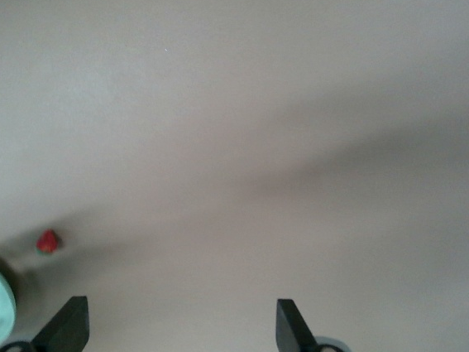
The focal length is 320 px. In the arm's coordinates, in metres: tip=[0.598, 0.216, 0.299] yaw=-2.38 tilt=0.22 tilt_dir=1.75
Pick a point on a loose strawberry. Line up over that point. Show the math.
Loose strawberry: at (48, 241)
Going straight down, the gripper lands at: (222, 167)
Error right in the picture: about -0.271 m
Error up in the picture: about -0.120 m
Picture right, in the arm's axes = (cos(yaw), sin(yaw)) = (cos(-2.38), sin(-2.38)) = (-0.724, -0.690)
Picture up, in the arm's axes = (-sin(yaw), cos(yaw)) = (0.690, -0.724)
Move = error right * picture right + error up * picture up = -0.271 * (-0.724, -0.690) + (-0.120) * (0.690, -0.724) = (0.113, 0.274) m
New position = tip + move = (0.598, 0.216) + (0.113, 0.274) = (0.711, 0.490) m
Length of the move = sqrt(0.113^2 + 0.274^2) = 0.296 m
Lined up already (within 0.02 m)? 0.296 >= 0.02, so no
